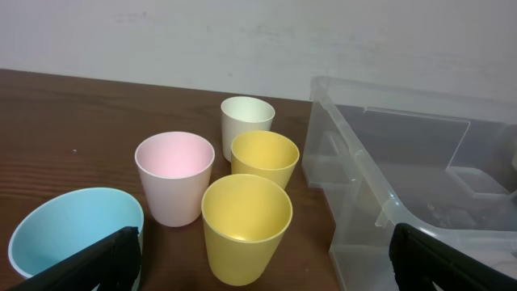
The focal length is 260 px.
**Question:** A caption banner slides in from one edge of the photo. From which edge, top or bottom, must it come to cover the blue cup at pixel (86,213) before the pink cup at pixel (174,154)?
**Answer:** Bottom.

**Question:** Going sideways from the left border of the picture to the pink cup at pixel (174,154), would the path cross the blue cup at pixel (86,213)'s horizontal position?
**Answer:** Yes.

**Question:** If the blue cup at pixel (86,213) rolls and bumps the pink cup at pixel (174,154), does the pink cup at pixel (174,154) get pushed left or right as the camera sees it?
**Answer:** Right.

